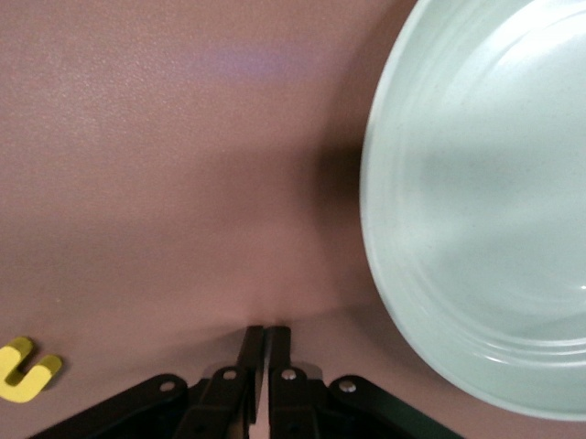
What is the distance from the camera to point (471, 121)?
0.438 feet

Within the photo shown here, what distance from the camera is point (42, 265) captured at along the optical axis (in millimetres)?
145

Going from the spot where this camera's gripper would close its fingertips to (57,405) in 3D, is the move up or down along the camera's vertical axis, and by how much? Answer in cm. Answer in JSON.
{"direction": "down", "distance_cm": 2.6}

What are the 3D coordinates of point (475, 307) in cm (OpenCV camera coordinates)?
(7.7, 3.7, 15.0)

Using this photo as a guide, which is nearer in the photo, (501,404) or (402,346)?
(501,404)

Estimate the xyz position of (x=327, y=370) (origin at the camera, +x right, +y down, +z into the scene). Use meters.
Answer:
(0.015, 0.069, 0.163)

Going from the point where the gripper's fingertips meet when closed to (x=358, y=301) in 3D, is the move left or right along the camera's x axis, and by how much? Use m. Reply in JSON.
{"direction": "right", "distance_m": 0.038}

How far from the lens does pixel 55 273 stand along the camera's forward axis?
14.6 centimetres

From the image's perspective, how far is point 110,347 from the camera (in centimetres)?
15.6

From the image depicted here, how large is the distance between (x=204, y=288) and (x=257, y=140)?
6.6 cm

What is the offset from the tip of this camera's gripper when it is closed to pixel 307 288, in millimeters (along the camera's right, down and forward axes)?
(16, -31, -11)

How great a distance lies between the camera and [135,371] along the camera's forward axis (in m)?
0.159

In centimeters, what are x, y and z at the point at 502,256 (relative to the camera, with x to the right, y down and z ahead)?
(8.7, 1.5, 14.7)

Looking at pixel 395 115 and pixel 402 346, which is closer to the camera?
pixel 395 115

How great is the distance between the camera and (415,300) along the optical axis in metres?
0.138

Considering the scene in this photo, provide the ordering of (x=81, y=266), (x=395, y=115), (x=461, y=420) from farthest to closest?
(x=461, y=420)
(x=81, y=266)
(x=395, y=115)

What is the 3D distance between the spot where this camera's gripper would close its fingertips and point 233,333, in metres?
0.021

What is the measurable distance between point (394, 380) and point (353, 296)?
4.9 centimetres

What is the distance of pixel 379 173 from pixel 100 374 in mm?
150

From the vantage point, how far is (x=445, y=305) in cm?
14.7

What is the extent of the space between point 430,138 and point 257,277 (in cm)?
8.9

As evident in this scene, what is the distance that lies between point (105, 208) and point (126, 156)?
0.023m

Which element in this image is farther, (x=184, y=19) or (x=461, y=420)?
(x=461, y=420)

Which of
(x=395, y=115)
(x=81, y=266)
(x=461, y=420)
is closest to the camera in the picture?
(x=395, y=115)

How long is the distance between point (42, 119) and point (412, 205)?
0.473 ft

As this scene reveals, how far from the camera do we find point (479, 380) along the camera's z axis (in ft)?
0.454

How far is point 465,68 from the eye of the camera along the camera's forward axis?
0.128 m
